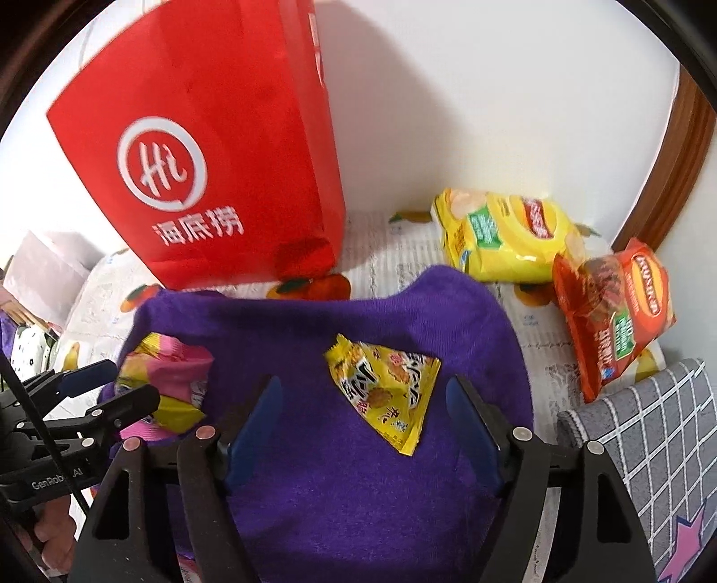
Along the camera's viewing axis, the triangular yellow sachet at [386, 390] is 15.5 cm out.
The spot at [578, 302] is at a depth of 18.1 cm.
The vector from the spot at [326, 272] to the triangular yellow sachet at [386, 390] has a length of 14.2 cm.
